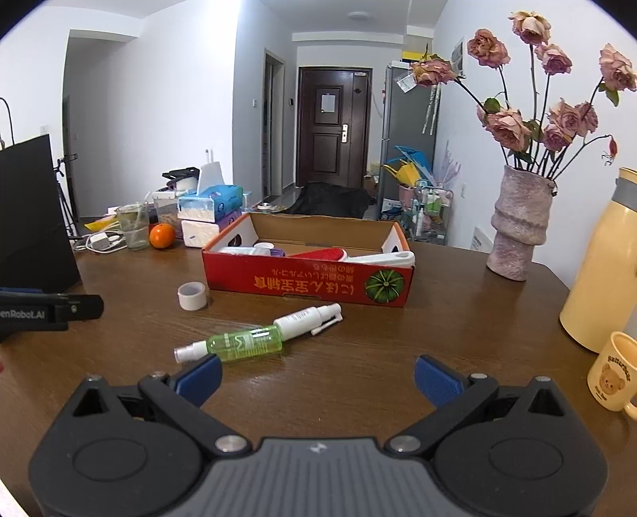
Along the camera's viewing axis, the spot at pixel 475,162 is 148 centimetres out.
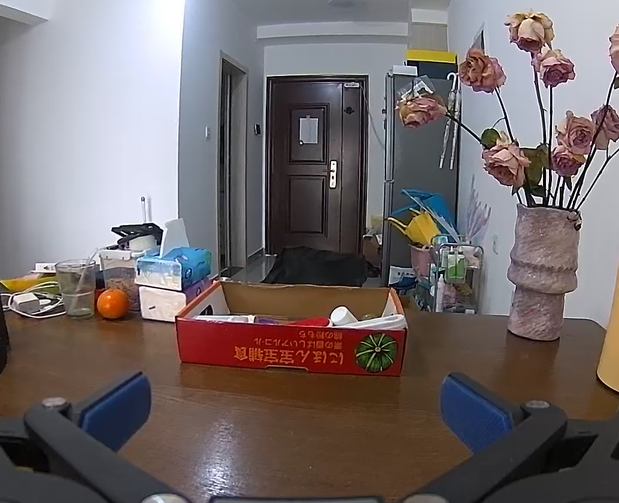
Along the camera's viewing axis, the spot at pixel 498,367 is 62 centimetres out.
